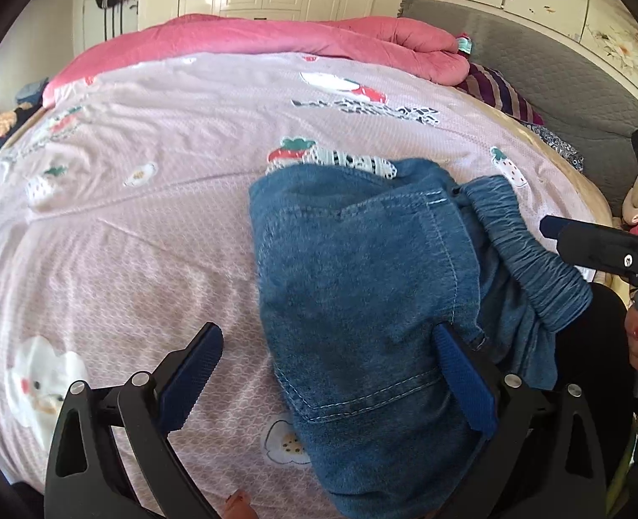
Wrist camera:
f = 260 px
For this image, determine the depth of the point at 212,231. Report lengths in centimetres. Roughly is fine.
16 cm

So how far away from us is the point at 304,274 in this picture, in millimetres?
112 mm

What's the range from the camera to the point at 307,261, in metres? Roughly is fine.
0.11 m

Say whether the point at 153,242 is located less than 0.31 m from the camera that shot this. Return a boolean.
true

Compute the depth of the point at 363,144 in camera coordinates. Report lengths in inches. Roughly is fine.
10 in

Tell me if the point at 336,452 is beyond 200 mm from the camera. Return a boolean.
false

